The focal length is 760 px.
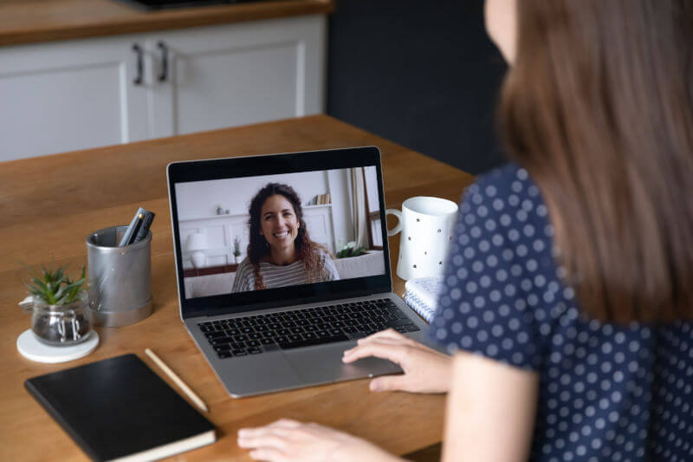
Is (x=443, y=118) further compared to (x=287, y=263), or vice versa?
(x=443, y=118)

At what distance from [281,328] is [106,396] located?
270mm

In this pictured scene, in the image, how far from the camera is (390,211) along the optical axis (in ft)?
4.24

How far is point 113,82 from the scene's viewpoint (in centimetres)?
277

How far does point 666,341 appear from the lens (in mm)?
797

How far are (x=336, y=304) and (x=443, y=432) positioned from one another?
307mm

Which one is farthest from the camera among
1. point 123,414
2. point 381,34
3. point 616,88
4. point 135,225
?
point 381,34

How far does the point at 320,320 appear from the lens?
111cm

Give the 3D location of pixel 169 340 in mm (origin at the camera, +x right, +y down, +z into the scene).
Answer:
(-244, 150, 1050)

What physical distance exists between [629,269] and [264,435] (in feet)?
1.42

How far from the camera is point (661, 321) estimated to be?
2.43 feet

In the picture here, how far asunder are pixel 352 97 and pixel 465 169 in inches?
28.8

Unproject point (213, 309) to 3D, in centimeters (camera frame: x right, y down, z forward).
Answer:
(-19, 11, 110)

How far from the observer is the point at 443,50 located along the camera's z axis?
9.59 ft

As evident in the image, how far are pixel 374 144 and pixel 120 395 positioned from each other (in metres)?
1.07

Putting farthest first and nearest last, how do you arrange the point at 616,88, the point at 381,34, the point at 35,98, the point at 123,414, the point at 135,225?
1. the point at 381,34
2. the point at 35,98
3. the point at 135,225
4. the point at 123,414
5. the point at 616,88

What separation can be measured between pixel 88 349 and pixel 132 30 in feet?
6.40

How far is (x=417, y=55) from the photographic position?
9.97 ft

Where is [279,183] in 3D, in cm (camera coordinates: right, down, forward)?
(-10, -7, 115)

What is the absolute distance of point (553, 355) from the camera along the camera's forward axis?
28.3 inches

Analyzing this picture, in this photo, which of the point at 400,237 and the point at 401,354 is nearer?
the point at 401,354

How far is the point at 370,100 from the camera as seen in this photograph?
3334mm

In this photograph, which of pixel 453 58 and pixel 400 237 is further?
pixel 453 58
